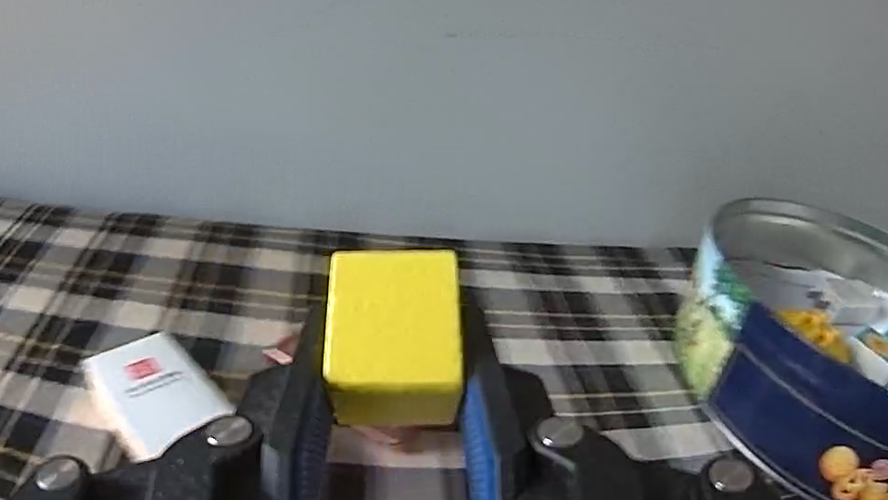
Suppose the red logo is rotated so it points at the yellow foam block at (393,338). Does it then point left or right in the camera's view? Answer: right
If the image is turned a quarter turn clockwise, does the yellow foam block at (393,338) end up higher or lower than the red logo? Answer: lower
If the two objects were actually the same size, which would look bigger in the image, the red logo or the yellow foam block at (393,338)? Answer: the yellow foam block
